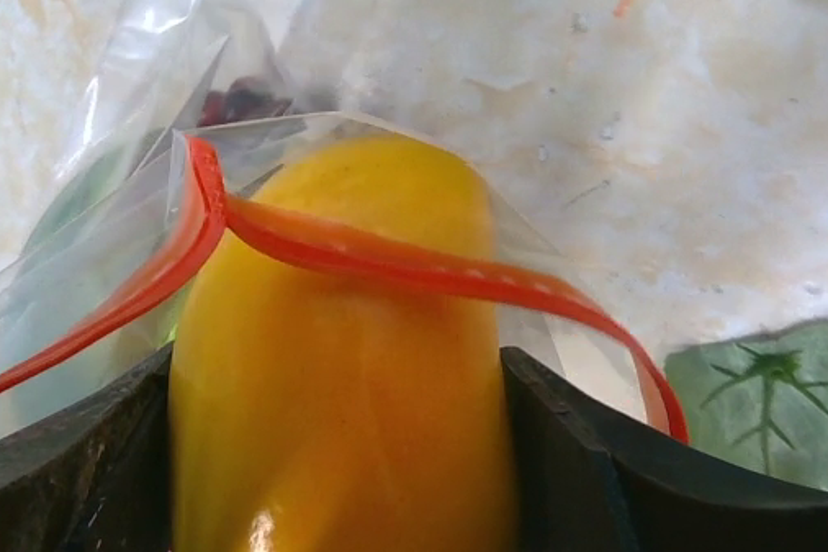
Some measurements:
Current distance from fingertips to the yellow mango at (344, 502)?
5.3 centimetres.

